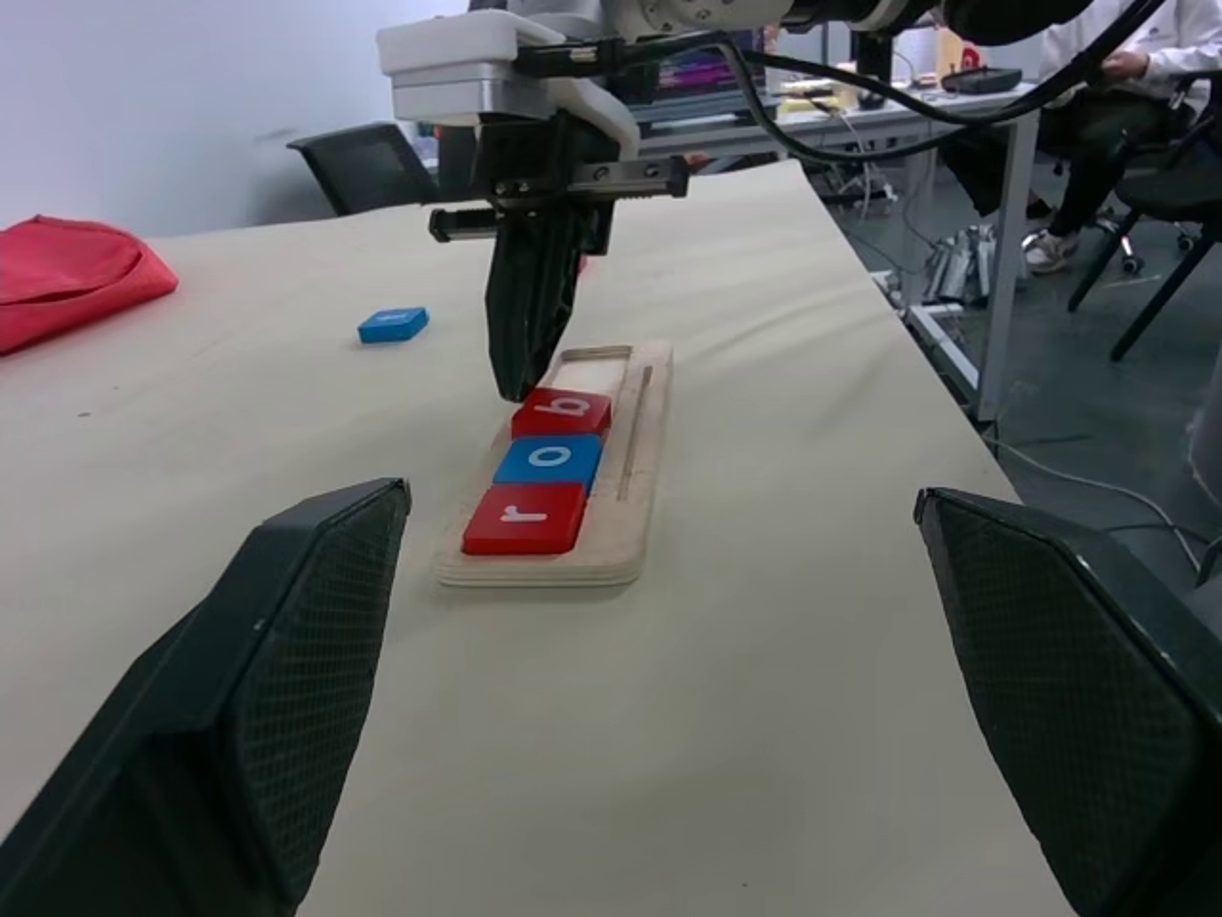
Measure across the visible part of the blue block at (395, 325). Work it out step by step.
Real span ≈ 4.0 cm
Edges: (357, 329), (427, 322)
Apparent span = √((427 − 357)² + (329 − 322)²) = 70 px
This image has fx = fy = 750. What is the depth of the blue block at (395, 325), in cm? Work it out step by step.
Distance = focal length × real span / apparent span = 750 × 4.0 / 70 = 42.9 cm
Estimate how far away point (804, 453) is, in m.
0.265
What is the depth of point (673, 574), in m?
0.217
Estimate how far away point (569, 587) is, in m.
0.216
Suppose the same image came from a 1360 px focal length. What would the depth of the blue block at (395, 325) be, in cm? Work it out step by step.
Distance = focal length × real span / apparent span = 1360 × 4.0 / 70 = 77.7 cm
